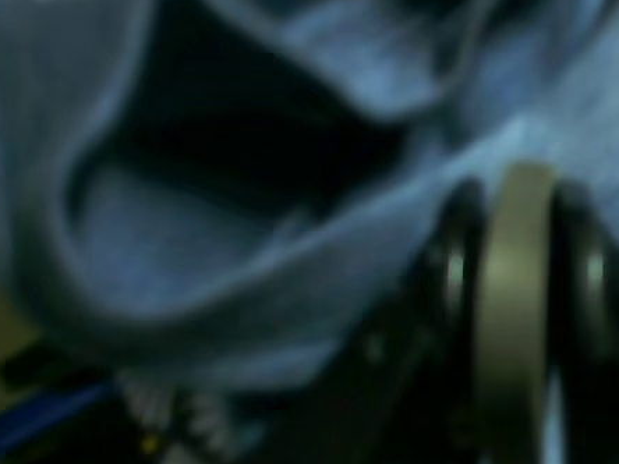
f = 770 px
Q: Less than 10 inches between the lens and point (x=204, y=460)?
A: yes
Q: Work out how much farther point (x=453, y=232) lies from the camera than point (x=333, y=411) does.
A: ~0.9 inches
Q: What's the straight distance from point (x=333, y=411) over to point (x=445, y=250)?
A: ~1.1 inches
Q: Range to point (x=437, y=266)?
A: ~3.7 inches
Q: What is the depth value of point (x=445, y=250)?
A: ~3.8 inches
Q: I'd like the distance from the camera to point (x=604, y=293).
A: ~3.4 inches
